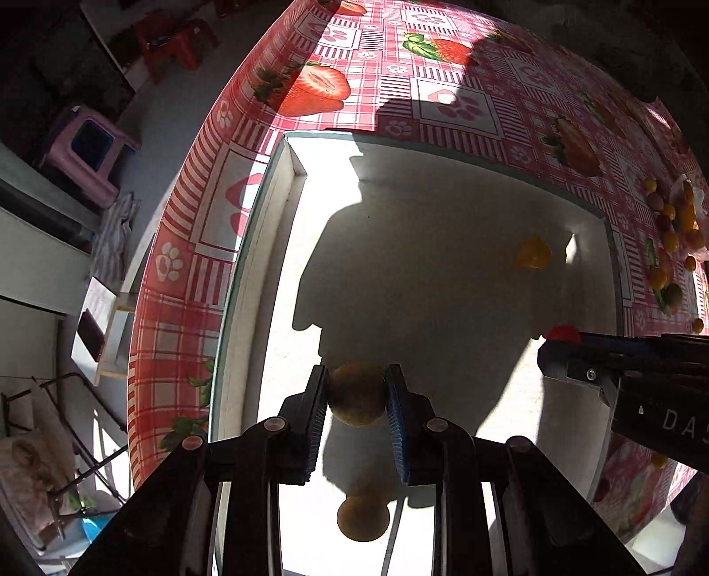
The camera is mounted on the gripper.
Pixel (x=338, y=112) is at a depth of 6.5 in.
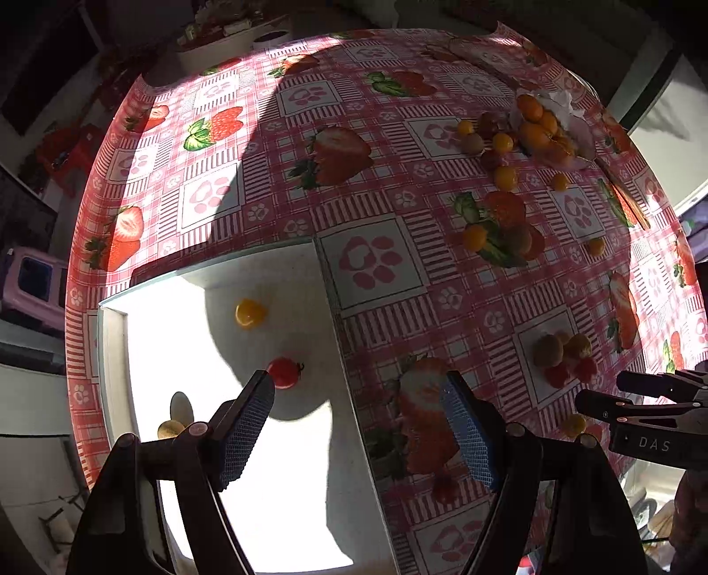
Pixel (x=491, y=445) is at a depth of 2.6 in.
